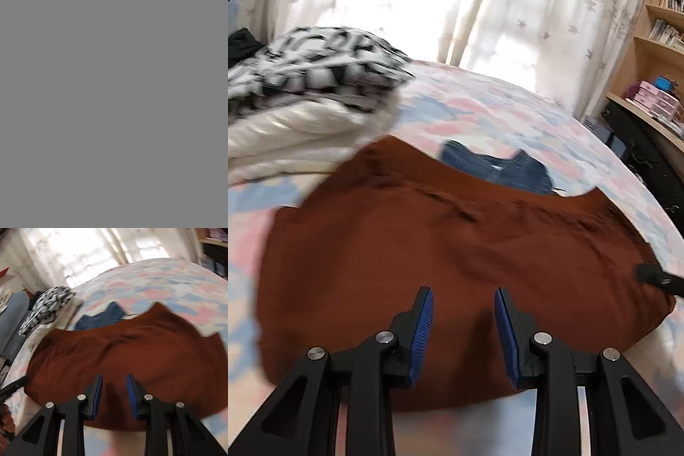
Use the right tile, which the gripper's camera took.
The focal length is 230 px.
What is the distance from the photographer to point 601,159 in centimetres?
60.0

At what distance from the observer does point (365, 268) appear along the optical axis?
0.15 metres

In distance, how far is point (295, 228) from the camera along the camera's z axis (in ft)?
0.50

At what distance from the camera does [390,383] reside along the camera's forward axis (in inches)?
2.40

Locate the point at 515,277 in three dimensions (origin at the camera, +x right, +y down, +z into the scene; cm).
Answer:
(4.5, 3.8, 17.3)

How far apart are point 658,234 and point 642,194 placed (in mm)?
194

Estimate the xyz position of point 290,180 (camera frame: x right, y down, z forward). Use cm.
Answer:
(-20.2, -6.0, 22.8)

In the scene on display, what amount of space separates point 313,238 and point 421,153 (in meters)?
0.14

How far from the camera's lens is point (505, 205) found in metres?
0.24

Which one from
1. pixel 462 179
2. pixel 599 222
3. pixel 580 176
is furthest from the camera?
pixel 580 176

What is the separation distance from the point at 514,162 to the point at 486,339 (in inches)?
11.15

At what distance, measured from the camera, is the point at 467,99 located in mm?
588

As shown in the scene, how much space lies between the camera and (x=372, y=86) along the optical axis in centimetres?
22.3

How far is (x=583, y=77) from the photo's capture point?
915 millimetres

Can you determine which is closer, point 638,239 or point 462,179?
point 462,179

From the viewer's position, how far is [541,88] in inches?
43.42

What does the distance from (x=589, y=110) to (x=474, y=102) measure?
39.30 inches

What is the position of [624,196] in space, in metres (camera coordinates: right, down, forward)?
(0.422, -0.085, 0.471)

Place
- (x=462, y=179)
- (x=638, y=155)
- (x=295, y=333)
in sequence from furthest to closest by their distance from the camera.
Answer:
(x=638, y=155) → (x=462, y=179) → (x=295, y=333)

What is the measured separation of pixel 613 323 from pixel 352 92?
1.166 ft

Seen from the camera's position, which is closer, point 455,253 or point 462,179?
point 455,253

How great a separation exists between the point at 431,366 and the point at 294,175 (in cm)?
26.6

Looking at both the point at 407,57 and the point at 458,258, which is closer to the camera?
the point at 458,258
